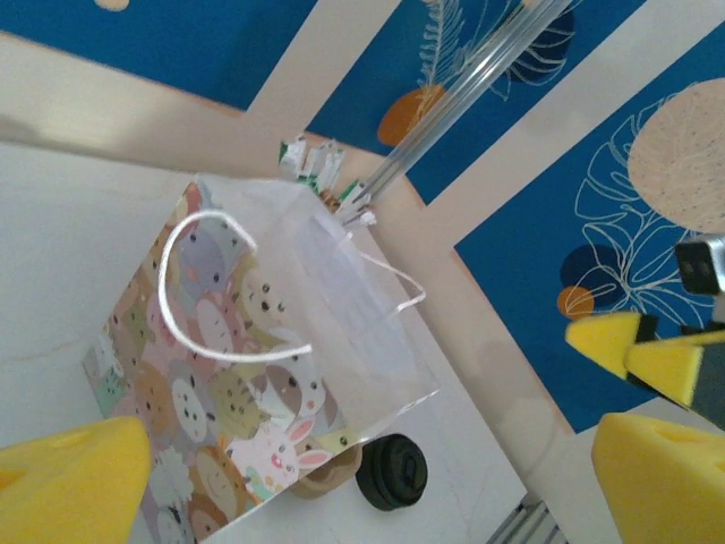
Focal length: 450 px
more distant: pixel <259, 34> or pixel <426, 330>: pixel <426, 330>
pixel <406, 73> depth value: 804 mm
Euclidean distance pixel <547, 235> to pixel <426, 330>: 296 mm
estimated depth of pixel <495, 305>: 876 mm
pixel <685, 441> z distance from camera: 75 mm
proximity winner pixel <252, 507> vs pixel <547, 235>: pixel <252, 507>
